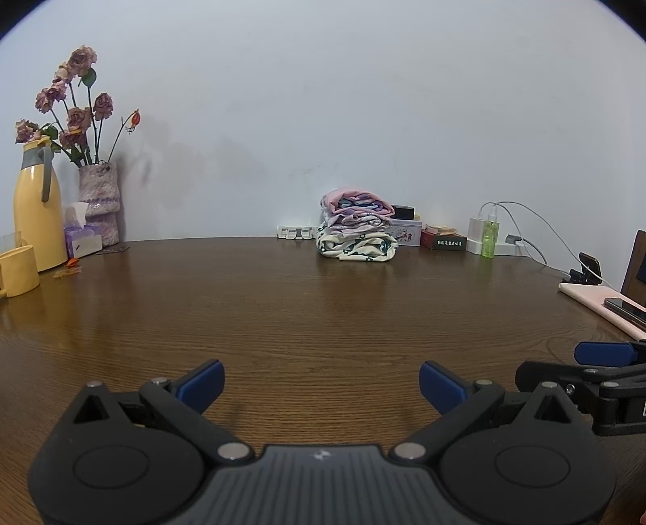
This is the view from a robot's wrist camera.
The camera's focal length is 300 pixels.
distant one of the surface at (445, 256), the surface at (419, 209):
surface at (419, 209)
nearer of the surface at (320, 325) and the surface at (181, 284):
surface at (320, 325)
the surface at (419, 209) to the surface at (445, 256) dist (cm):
20
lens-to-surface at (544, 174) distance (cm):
71
